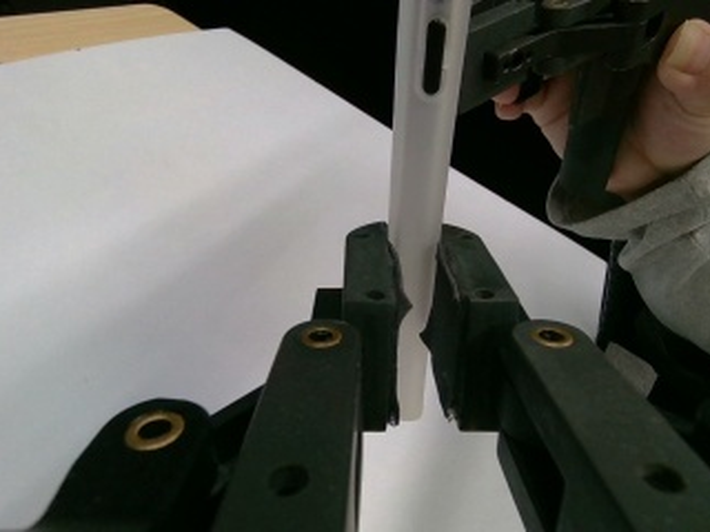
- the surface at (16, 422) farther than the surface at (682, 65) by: 2 in.
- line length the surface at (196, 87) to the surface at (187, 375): 12 in.
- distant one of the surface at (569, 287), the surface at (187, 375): The surface at (569, 287).
